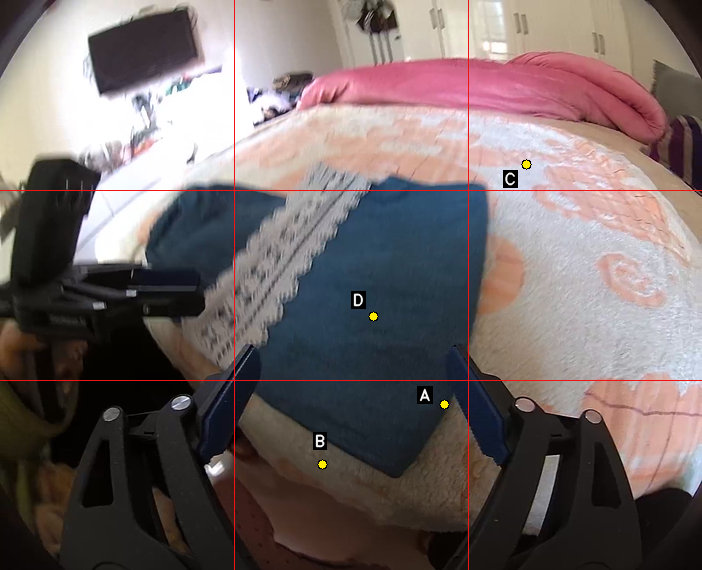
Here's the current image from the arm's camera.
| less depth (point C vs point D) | point D |
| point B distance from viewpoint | 0.122 m |
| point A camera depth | 0.116 m |
